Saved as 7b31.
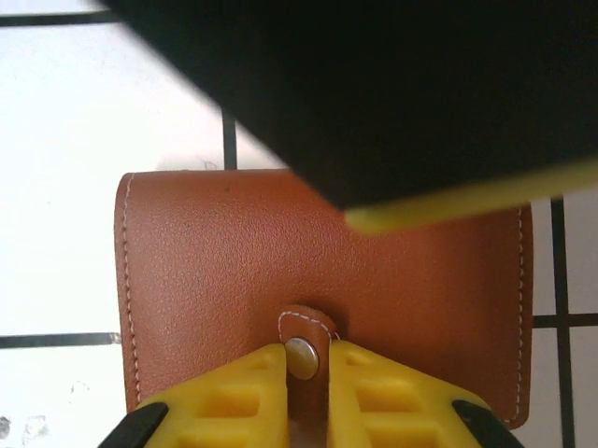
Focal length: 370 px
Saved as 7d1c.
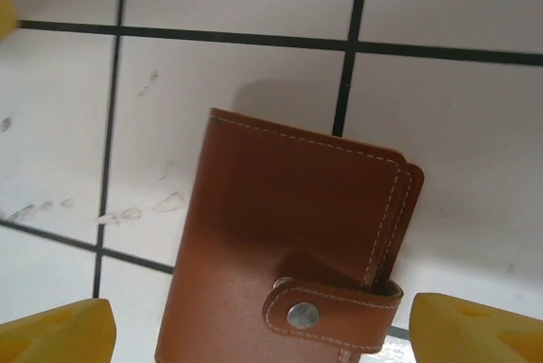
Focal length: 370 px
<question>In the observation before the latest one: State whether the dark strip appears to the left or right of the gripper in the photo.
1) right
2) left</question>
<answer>2) left</answer>
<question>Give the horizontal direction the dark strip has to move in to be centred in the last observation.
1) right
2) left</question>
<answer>2) left</answer>
